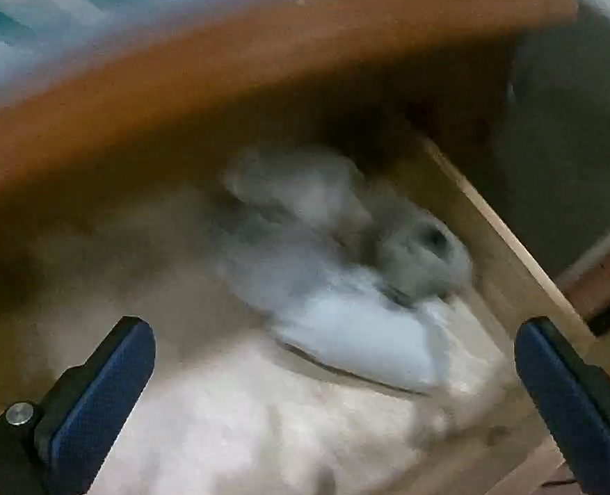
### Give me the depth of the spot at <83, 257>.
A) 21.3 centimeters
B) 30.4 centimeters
B

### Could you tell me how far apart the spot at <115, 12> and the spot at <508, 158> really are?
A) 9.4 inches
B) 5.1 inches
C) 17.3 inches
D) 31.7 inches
C

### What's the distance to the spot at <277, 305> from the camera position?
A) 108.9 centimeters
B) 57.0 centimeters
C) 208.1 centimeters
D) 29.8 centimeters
D

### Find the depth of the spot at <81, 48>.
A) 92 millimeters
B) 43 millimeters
A

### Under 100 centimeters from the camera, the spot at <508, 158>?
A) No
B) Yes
B

